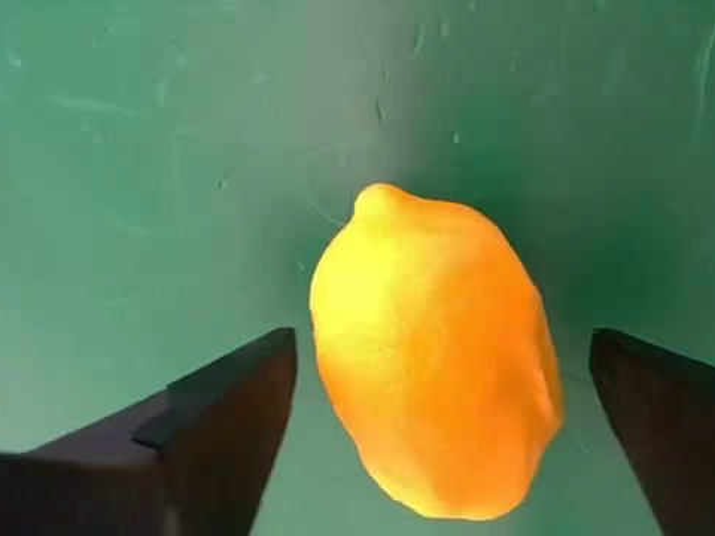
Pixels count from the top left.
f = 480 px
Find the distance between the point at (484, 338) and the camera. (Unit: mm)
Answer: Its depth is about 89 millimeters.
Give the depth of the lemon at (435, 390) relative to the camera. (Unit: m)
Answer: Its depth is about 0.087 meters.
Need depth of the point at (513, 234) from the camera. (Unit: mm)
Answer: The point at (513, 234) sits about 118 millimeters away.
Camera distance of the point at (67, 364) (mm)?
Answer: That's 149 millimeters.
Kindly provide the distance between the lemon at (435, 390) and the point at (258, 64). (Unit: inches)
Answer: Looks like 3.5 inches.
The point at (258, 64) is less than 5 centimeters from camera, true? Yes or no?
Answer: no
